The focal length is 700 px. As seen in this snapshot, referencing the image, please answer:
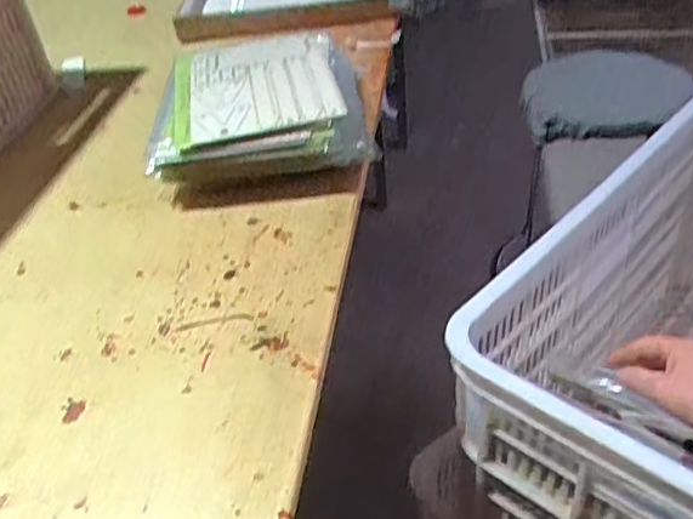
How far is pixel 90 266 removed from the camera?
1.790ft

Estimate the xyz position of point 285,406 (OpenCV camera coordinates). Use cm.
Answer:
(-3.6, 8.8, 41.9)

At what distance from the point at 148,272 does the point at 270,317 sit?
0.114 meters

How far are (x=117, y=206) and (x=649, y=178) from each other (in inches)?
23.80

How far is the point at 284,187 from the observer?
0.590 m

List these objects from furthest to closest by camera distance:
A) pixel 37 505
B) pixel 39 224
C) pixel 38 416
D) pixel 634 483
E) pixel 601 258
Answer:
pixel 601 258
pixel 39 224
pixel 634 483
pixel 38 416
pixel 37 505

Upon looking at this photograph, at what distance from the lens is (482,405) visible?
1.954 feet

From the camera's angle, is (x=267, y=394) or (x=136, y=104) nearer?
(x=267, y=394)

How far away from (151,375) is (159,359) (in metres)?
0.013

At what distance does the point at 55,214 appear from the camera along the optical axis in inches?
24.06

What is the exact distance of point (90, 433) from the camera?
416 millimetres

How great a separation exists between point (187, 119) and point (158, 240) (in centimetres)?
11.1

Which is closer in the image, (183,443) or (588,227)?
(183,443)

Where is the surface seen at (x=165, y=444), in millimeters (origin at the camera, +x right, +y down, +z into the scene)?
(-104, 107, 404)

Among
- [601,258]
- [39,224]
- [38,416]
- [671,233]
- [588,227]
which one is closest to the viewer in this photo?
[38,416]

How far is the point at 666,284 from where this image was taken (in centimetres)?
100.5

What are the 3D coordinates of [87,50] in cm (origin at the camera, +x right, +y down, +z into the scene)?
(-33.1, -26.8, 89.3)

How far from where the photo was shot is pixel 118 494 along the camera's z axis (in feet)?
1.252

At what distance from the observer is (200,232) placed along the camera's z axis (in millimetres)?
568

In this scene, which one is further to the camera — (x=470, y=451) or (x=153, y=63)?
(x=153, y=63)

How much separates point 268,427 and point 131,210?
0.914 feet

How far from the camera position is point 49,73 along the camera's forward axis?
2.585ft

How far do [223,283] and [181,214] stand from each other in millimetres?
111
